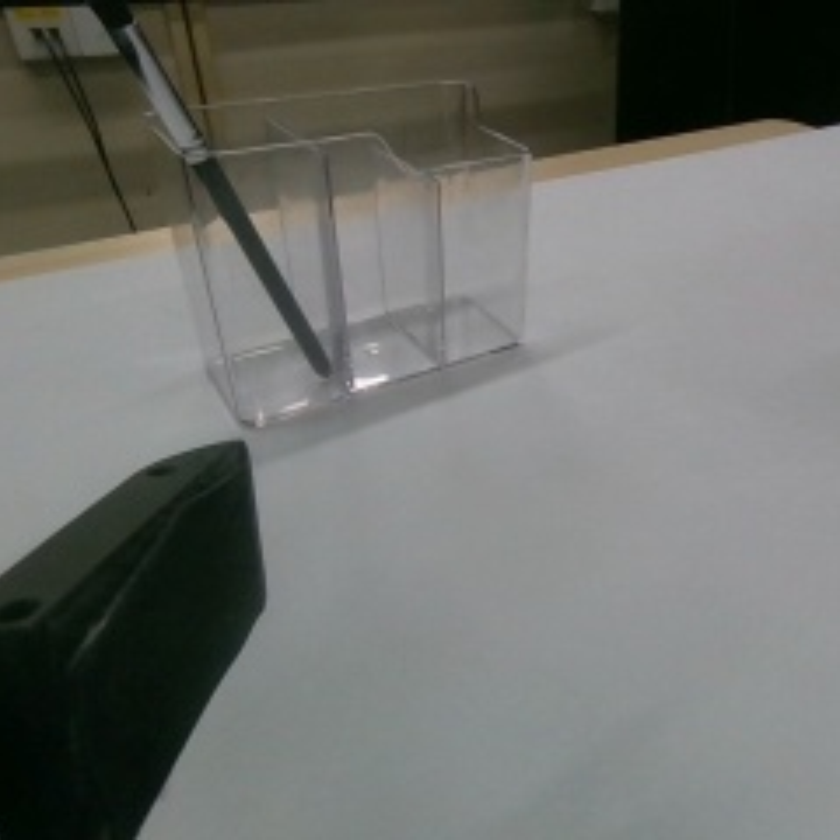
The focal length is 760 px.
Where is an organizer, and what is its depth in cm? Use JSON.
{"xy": [379, 183], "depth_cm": 26.0}
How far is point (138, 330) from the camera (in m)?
0.340
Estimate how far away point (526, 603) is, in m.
0.221
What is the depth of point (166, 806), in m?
0.169
